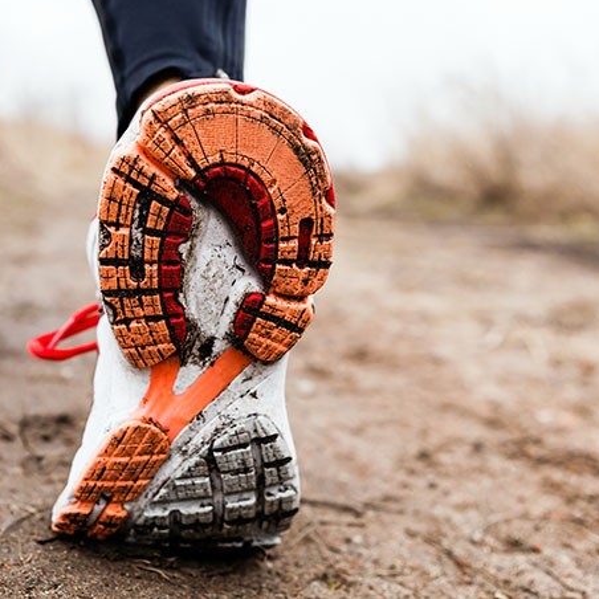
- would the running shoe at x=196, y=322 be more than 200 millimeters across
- no
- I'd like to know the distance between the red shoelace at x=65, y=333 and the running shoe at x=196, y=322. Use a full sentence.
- The Euclidean distance from the red shoelace at x=65, y=333 to the running shoe at x=196, y=322 measures 87 millimeters.
